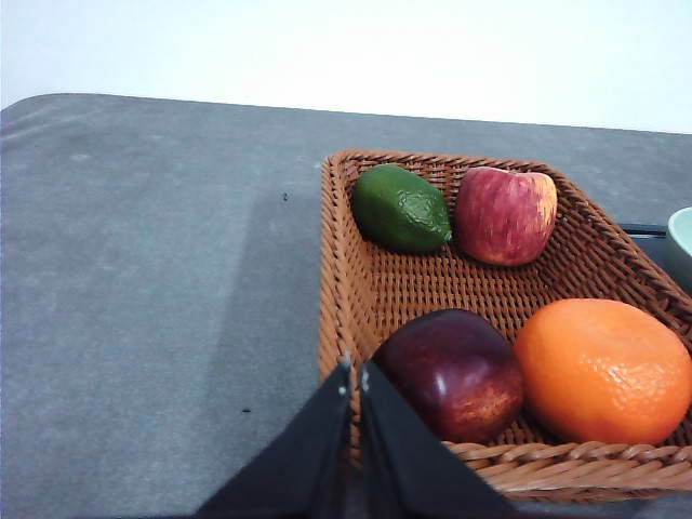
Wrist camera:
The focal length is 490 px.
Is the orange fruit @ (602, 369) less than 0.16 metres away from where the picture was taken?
Nope.
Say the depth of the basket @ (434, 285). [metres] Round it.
0.34 metres.
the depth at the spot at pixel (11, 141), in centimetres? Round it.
52 centimetres.
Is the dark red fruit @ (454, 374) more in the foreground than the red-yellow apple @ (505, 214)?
Yep.
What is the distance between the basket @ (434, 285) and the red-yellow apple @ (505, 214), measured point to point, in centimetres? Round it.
7 centimetres.
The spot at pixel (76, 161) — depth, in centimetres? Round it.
49 centimetres.
